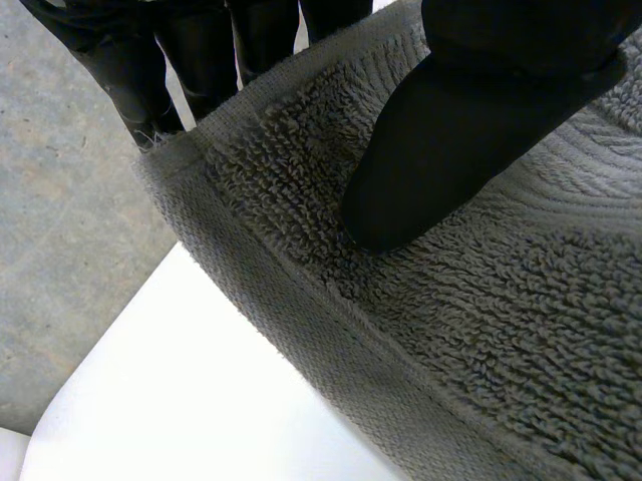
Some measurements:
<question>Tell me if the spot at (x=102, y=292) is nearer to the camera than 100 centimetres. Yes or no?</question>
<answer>yes</answer>
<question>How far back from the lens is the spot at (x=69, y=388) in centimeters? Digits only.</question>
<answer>45</answer>
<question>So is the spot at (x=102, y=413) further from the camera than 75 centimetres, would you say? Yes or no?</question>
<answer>no</answer>
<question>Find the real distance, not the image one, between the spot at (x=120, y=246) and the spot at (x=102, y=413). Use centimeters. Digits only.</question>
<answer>19</answer>
